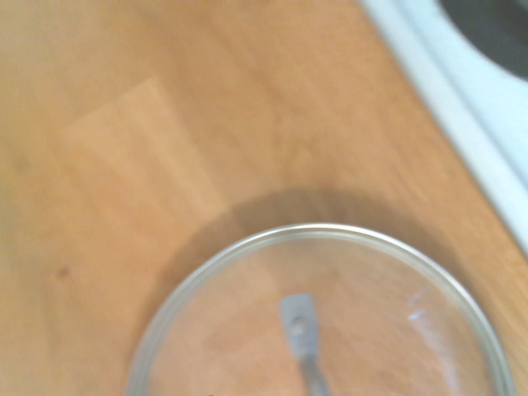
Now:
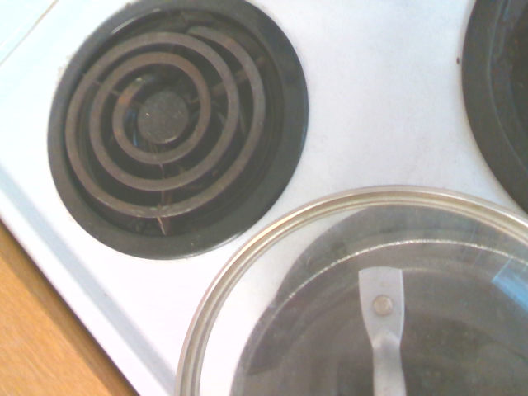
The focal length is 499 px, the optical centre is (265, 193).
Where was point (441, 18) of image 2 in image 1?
out of view
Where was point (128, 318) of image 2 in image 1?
[518, 156]
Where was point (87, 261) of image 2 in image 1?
[461, 73]
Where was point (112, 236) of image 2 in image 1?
[509, 46]
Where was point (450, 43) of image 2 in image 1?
out of view
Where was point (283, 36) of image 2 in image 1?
out of view
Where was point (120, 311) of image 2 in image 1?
[507, 145]
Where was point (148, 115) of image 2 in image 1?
out of view
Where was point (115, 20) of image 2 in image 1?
out of view
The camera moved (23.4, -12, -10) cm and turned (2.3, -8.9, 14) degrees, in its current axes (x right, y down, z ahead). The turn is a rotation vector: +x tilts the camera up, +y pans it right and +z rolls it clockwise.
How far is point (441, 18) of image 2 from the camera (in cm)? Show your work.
Same point in image 1: out of view, so can't triangulate
Depth ≈ 30.7 cm
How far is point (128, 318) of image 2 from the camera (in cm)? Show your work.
Same point in image 1: (518, 156)
Lens distortion: small
Without the rotation = (518, 156) rotated by (-2.3, 8.9, -14) degrees = (606, 98)
Parallax in x = 606 - 128 = 478 px
Pixels from centre = 606 - 265 = 341 px
Depth = (focal length × move right - pixels from centre × move ahead) / parallax = (499 × 23.4 - 341 × (-10)) / 478 = (11676.6 - (-3410)) / 478 = 15086.6 / 478 = 31.6 cm
